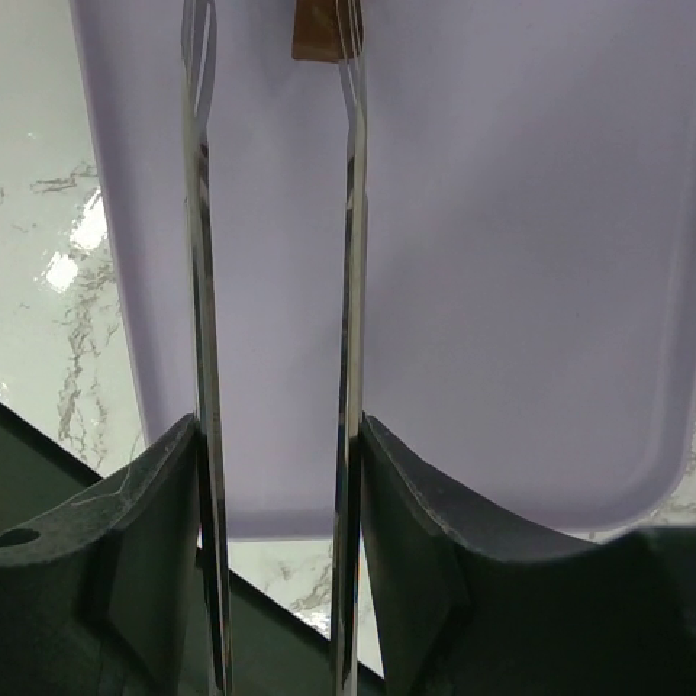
Prompt: To get the tray at (554, 137) over to the caramel-tan chocolate at (315, 42), would it have to go right or left in the image?
Response: Left.

Prompt: Would a 0.07 m forward shift leave the gripper's fingertips beyond the tray at (554, 137)?
Response: No.

